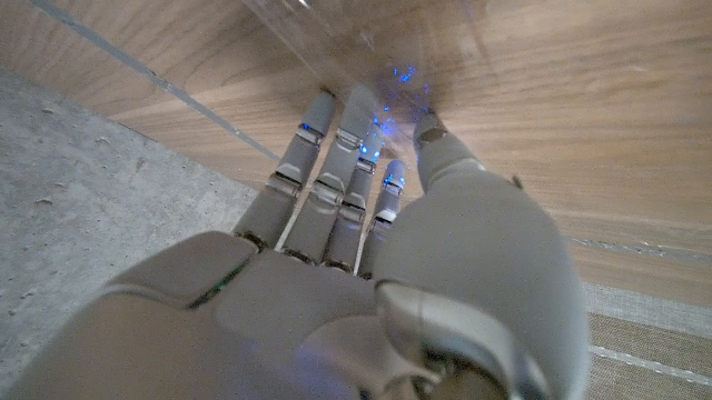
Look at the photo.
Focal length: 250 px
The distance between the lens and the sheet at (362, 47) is 99 mm.
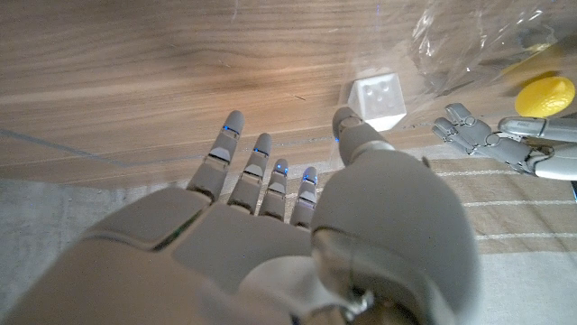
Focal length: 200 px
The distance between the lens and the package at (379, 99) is 249 mm.
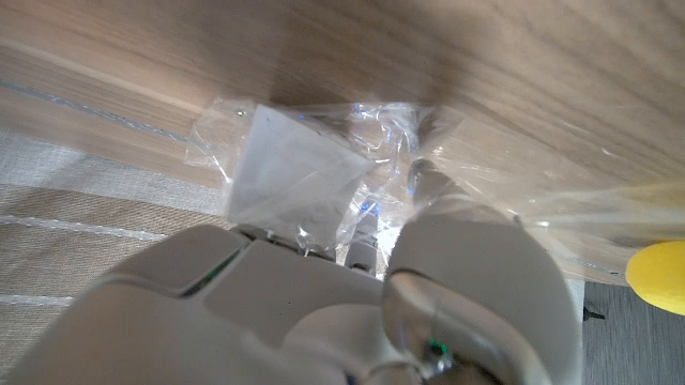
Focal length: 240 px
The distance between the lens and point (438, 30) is 48 mm.
